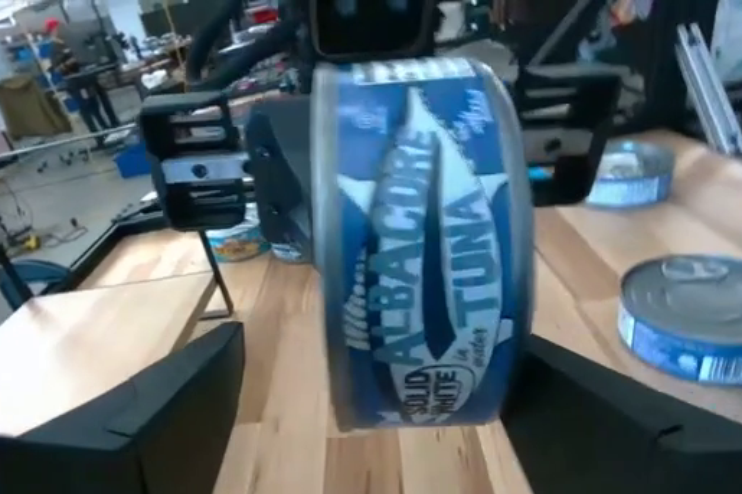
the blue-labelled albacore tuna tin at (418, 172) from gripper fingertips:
51 millimeters
